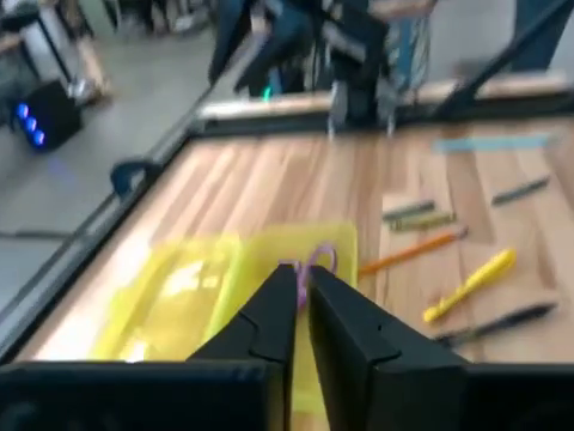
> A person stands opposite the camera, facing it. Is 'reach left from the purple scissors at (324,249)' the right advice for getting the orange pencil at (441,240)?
yes
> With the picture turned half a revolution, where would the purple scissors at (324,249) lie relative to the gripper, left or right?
left
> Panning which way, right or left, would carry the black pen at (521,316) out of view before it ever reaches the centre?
left
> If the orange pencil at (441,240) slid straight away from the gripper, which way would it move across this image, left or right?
right
